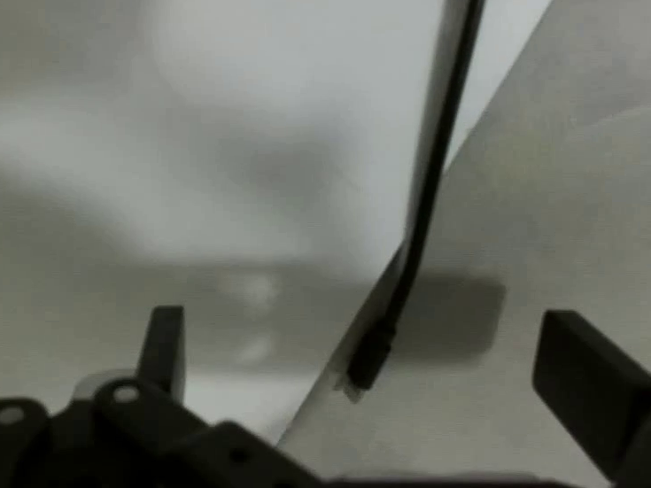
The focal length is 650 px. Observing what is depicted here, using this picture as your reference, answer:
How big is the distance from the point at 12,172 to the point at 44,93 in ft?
0.076

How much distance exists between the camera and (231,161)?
15.9cm

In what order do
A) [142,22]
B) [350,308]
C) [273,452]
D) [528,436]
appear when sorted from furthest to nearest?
[528,436] > [350,308] > [142,22] > [273,452]

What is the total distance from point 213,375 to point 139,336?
0.079 feet

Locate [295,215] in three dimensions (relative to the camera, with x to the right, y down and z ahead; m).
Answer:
(-0.008, -0.007, 0.165)

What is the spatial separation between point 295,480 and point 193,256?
9.3 centimetres

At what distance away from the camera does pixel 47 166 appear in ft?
0.518

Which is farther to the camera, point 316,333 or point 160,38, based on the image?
point 316,333

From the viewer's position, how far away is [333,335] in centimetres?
18.0

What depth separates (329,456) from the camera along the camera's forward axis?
20.1 centimetres

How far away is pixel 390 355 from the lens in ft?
0.612

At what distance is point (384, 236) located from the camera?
168 millimetres

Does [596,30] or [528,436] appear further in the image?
[528,436]

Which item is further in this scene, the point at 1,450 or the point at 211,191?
the point at 211,191

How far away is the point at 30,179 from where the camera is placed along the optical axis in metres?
0.159

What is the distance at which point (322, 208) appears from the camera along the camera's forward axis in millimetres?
164

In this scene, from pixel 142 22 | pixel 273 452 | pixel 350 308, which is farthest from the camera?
pixel 350 308

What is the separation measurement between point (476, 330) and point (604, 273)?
35 millimetres

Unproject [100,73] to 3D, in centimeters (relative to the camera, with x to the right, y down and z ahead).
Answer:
(-5.3, -4.0, 14.9)

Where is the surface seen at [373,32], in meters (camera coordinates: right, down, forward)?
(0.010, -0.047, 0.147)

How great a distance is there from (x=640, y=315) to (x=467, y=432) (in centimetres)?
5.7

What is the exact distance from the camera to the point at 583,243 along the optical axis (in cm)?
17.3
